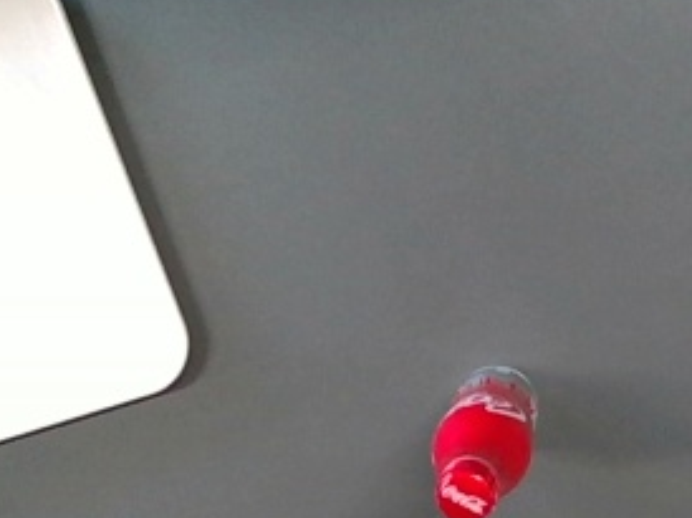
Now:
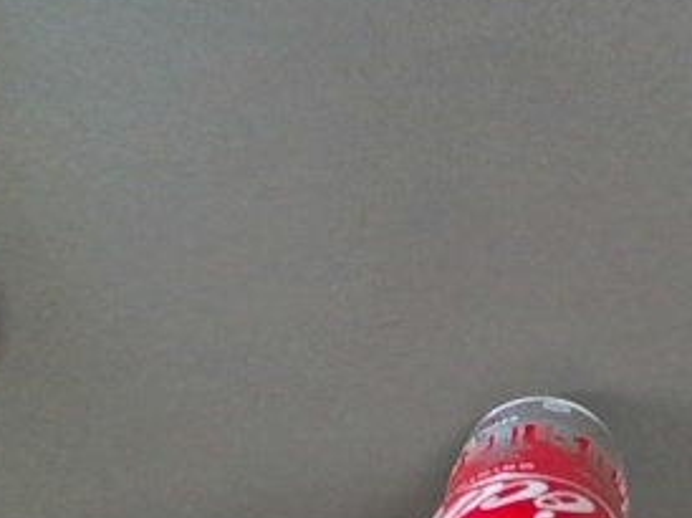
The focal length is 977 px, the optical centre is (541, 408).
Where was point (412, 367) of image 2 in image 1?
[427, 358]
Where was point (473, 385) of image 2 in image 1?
[459, 366]
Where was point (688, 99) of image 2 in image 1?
[562, 217]
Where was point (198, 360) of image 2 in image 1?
[315, 357]
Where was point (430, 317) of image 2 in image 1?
[435, 331]
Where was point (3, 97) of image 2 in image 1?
[215, 227]
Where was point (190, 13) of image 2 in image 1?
[309, 182]
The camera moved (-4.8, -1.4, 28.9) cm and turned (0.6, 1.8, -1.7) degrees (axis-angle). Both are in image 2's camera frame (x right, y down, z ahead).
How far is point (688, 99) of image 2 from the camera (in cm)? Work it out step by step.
In image 1: (562, 217)
Lens distortion: small
With the camera's turn undone = (562, 217) rotated by (-0.6, -1.8, 1.7) degrees = (537, 228)
Parallax in x = 537 - 688 = -151 px
Pixels from centre = 537 - 541 = -4 px
Depth = (focal length × move right - pixels from centre × move ahead) / parallax = (977 × (-4.8) - (-4) × 28.9) / (-151) = (-4689.6 - (-115.6)) / (-151) = -4574 / (-151) = 30.3 cm
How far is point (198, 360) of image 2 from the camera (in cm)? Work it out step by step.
In image 1: (315, 357)
Lens distortion: small
With the camera's turn undone = (315, 357) rotated by (-0.6, -1.8, 1.7) degrees = (284, 360)
Parallax in x = 284 - 198 = 86 px
Pixels from centre = 284 - 541 = -257 px
Depth = (focal length × move right - pixels from centre × move ahead) / parallax = (977 × (-4.8) - (-257) × 28.9) / 86 = (-4689.6 - (-7427.3)) / 86 = 2737.7 / 86 = 31.8 cm
